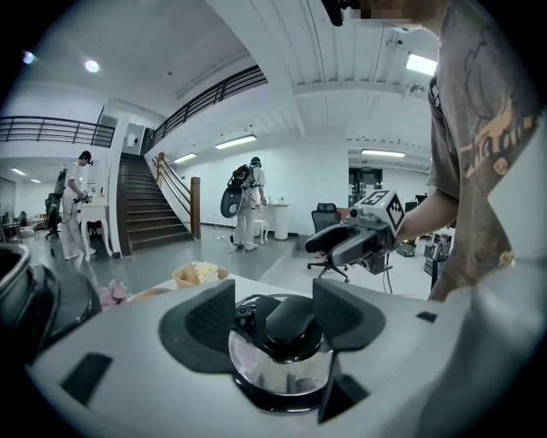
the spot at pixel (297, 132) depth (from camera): 2752 mm
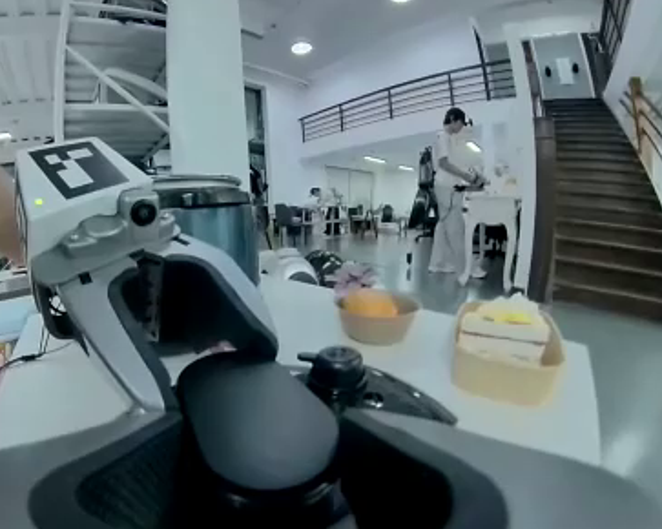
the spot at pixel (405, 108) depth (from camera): 6047 mm
